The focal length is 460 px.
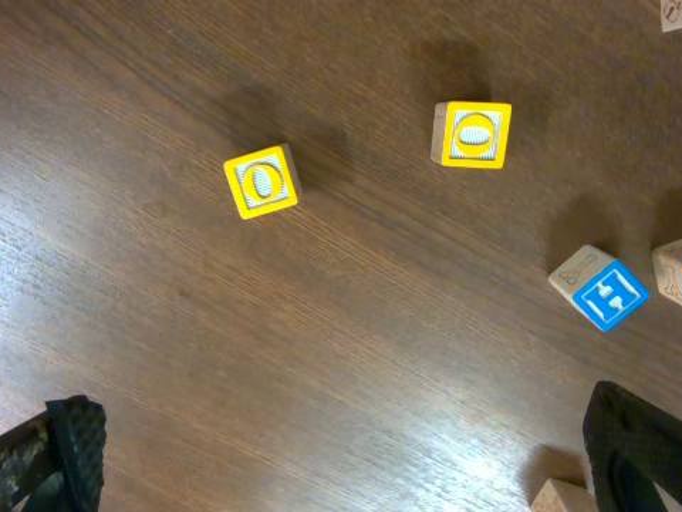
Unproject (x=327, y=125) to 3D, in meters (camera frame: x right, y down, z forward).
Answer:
(-0.007, -0.071, 0.251)

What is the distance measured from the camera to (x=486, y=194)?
0.853 feet

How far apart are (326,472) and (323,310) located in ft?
0.394

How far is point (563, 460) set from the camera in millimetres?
309

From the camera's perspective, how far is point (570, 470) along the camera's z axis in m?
0.311

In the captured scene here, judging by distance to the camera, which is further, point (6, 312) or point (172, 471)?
point (172, 471)

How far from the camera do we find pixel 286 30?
23.8 cm

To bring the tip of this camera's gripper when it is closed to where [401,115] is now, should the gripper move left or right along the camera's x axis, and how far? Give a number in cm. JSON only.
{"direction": "right", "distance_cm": 3.6}

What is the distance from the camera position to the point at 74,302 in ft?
0.923

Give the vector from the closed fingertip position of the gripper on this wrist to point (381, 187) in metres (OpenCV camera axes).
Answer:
(0.026, -0.072, 0.165)

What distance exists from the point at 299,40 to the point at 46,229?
18.4 centimetres

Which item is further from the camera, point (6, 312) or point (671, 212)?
point (6, 312)

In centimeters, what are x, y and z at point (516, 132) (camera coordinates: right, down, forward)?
(9.5, -6.6, 25.1)

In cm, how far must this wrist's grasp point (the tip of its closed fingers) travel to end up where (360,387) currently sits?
20.7

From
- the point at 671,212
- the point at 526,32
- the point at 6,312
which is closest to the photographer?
the point at 526,32

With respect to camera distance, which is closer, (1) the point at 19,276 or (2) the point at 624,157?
(2) the point at 624,157

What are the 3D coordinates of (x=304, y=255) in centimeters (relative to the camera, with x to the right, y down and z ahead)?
(-2.1, 0.0, 27.1)

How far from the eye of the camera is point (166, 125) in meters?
0.252

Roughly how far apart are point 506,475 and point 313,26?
30.5 cm

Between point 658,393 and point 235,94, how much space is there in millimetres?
314

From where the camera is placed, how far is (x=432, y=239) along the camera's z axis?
0.268 m

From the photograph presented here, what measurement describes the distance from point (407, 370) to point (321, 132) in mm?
154

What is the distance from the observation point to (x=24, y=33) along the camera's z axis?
0.785 feet

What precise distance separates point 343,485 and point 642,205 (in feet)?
0.845

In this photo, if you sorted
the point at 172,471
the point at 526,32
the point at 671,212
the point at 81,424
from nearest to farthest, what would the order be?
the point at 81,424, the point at 526,32, the point at 671,212, the point at 172,471

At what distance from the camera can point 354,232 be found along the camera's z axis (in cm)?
26.7

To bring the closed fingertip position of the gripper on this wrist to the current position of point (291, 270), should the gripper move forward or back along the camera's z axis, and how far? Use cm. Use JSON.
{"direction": "forward", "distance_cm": 17.9}
